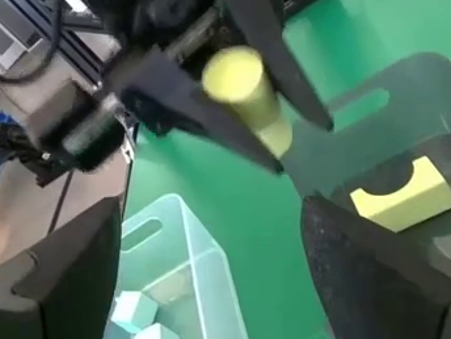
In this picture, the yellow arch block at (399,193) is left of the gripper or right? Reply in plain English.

With respect to the fingers, the yellow arch block at (399,193) is located on the right.

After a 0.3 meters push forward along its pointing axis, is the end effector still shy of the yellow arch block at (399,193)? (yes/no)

No

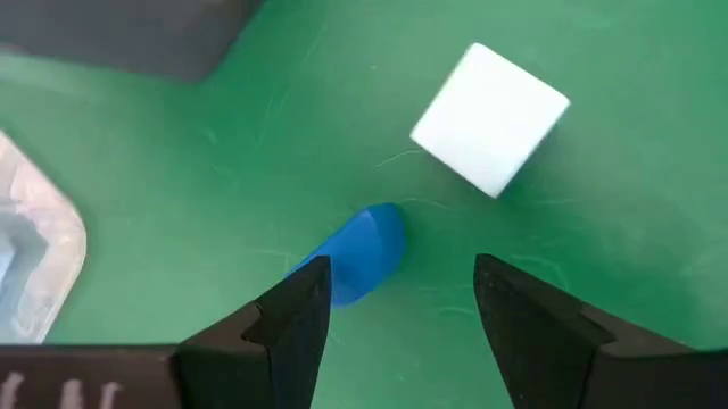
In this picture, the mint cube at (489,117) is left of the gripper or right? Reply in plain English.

With respect to the fingers, the mint cube at (489,117) is located on the right.

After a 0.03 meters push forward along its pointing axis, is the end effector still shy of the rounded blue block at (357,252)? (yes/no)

No

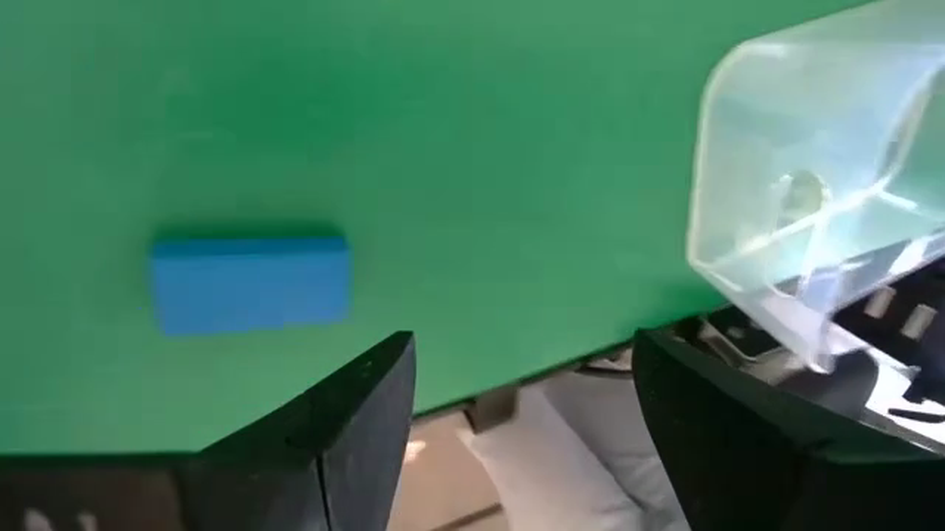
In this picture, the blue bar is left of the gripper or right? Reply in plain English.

With respect to the fingers, the blue bar is located on the left.

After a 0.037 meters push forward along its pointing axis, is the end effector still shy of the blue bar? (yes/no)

Yes

